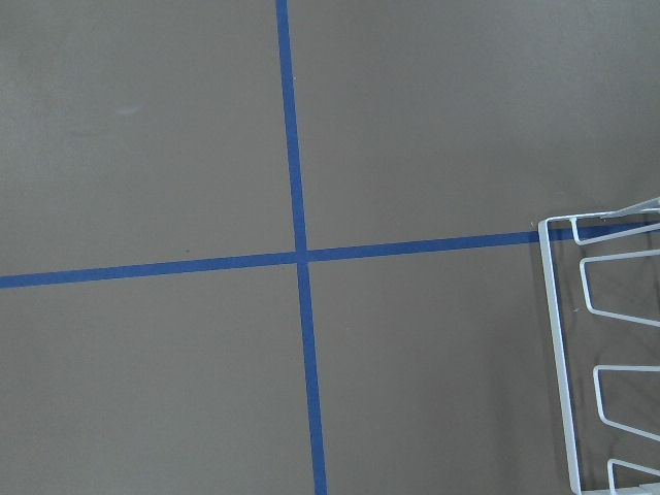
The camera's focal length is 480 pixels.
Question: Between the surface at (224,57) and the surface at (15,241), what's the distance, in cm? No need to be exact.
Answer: 25 centimeters

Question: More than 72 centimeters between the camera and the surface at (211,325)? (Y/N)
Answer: N

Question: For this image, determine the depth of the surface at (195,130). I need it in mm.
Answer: 427 millimeters

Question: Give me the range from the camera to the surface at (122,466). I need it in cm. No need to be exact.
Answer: 40 centimeters

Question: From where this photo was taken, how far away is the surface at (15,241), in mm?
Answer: 416 millimeters

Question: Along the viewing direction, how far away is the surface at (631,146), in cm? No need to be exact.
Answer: 43 centimeters

